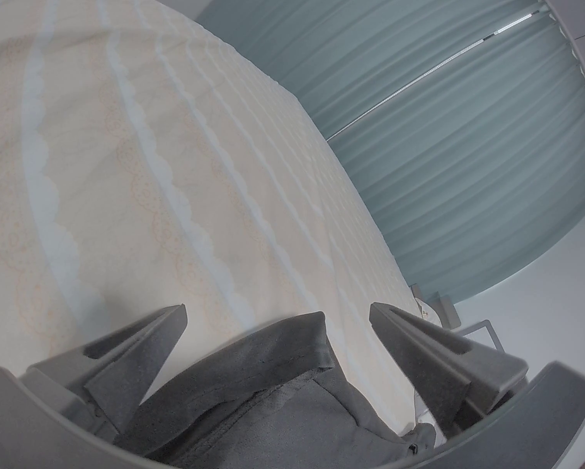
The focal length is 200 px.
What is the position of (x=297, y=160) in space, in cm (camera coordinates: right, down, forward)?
(1.1, -14.6, 37.6)

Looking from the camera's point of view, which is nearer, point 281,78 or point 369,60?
point 369,60

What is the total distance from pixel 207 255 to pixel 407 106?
4.697 ft

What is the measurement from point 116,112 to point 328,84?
4.585 ft

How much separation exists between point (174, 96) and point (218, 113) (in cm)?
6.4

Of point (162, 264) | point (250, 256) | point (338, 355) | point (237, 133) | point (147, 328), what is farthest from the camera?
point (237, 133)

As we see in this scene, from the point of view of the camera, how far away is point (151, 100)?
12.8cm

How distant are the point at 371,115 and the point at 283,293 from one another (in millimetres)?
1327

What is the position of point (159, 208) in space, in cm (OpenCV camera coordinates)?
(-8.4, -1.5, 10.9)

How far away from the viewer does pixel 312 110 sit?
1.19m

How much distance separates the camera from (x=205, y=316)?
109 millimetres

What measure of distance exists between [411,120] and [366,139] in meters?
0.32

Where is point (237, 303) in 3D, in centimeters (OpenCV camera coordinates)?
(-3.7, 4.8, 13.3)

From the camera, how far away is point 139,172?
4.06 inches

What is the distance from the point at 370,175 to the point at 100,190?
4.486ft

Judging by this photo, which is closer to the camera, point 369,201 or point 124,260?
point 124,260

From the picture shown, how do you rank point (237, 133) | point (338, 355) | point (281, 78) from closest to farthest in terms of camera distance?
point (338, 355) < point (237, 133) < point (281, 78)

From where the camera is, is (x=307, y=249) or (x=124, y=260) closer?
(x=124, y=260)

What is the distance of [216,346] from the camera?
0.11 metres

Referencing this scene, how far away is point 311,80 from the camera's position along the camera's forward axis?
3.659 feet

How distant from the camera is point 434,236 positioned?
1.26 metres

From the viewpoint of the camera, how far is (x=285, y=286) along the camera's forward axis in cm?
18.5

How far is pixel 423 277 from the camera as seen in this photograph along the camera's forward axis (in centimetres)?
142.2
